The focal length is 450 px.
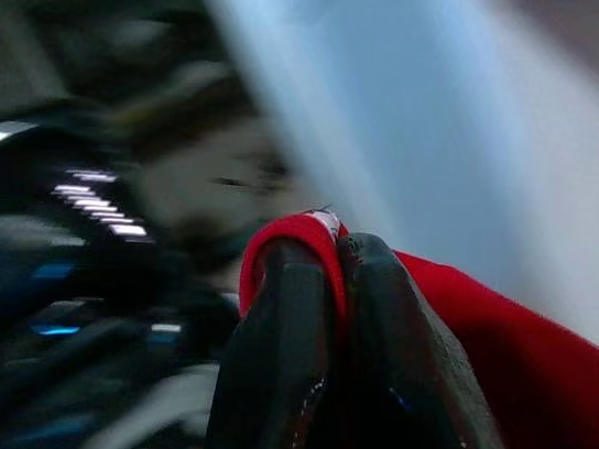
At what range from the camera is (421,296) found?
0.228 ft

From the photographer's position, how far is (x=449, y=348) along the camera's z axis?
2.46 inches

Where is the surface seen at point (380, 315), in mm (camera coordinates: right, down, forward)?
(11, 13, 64)

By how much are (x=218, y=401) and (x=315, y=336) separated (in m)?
0.015

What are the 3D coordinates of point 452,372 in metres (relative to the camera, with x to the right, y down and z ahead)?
(0.020, 0.019, 0.059)

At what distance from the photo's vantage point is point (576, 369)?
0.076 m

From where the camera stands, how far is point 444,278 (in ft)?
0.302

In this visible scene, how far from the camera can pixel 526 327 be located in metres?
0.083

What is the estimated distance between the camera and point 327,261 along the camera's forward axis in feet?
0.249

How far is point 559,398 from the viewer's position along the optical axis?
0.074m

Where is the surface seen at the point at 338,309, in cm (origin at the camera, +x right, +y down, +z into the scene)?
(0.6, 1.3, 7.0)

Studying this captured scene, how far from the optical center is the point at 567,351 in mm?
78

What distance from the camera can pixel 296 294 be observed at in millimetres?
67
